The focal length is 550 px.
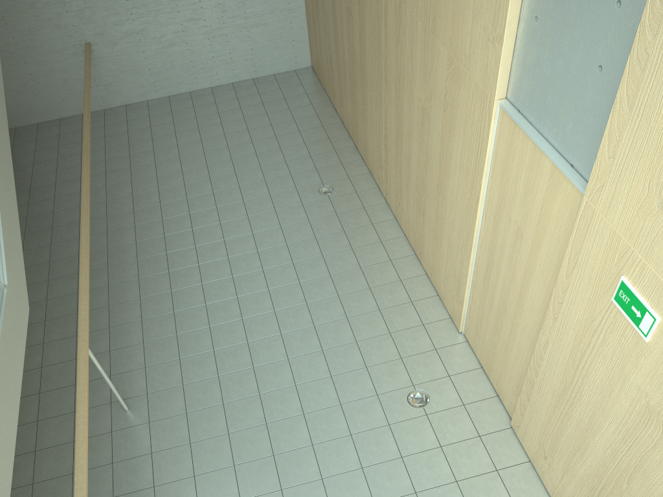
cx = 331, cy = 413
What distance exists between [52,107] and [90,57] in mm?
1175

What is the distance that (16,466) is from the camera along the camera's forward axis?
180 inches

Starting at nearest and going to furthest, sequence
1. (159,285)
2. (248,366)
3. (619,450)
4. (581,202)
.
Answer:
1. (581,202)
2. (619,450)
3. (248,366)
4. (159,285)

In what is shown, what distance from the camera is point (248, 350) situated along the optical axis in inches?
201

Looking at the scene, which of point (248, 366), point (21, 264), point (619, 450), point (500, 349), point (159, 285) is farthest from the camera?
point (159, 285)

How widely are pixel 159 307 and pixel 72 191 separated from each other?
2.69 m

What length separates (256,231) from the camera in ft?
20.1

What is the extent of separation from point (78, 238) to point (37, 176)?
168cm

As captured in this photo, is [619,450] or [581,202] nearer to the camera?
[581,202]

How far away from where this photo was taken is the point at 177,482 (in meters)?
4.34

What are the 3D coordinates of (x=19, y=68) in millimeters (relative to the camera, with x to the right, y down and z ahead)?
(-4256, -4700, 7509)

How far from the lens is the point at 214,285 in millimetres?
5666

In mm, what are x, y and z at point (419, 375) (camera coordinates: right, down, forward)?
(760, -330, 4765)

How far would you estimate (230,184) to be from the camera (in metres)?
6.72

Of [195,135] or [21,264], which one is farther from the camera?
[195,135]

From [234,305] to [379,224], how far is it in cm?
187

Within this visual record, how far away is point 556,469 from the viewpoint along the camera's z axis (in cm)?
379

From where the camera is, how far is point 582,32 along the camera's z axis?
2555mm

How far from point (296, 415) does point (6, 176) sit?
2666 millimetres

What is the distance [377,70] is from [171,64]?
13.4 ft

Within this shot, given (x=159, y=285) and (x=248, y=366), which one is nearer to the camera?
(x=248, y=366)

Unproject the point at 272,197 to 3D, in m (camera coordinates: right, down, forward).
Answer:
(-0.70, -2.55, 6.49)

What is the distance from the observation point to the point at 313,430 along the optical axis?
452cm
